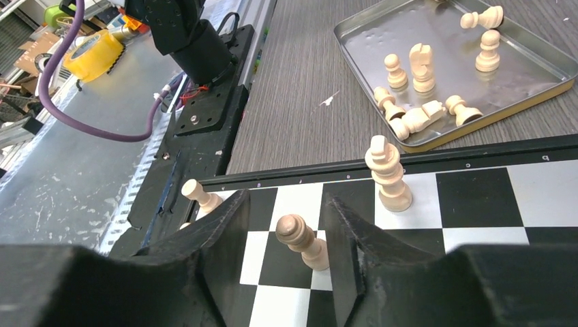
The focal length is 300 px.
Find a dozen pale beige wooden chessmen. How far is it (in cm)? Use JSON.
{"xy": [382, 154], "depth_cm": 13.6}
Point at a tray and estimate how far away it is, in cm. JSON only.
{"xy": [398, 24], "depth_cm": 30.3}
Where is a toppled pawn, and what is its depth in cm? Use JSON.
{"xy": [294, 233], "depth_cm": 14.1}
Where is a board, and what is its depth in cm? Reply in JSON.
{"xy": [494, 197], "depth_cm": 15.4}
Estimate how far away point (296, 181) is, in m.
0.217
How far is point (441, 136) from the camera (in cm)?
19.8
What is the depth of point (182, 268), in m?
0.062
